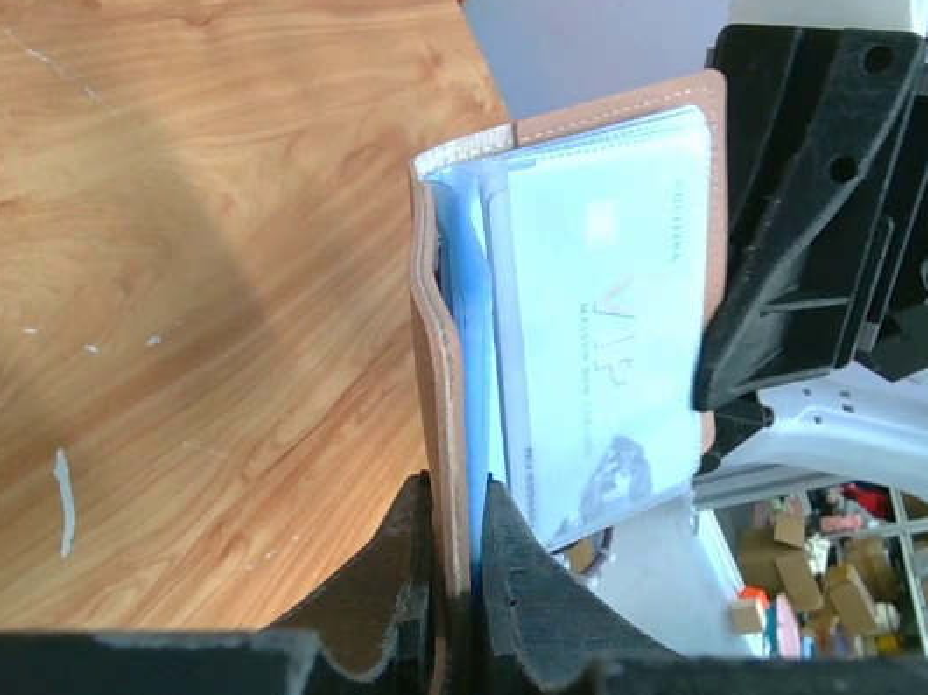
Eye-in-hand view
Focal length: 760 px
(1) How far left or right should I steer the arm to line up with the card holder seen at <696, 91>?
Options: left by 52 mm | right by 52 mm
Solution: right by 52 mm
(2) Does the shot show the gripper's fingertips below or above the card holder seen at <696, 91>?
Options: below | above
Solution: below
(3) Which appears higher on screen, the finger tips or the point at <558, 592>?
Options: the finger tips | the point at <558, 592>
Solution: the finger tips
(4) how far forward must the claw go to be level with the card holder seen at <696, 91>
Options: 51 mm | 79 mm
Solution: 79 mm
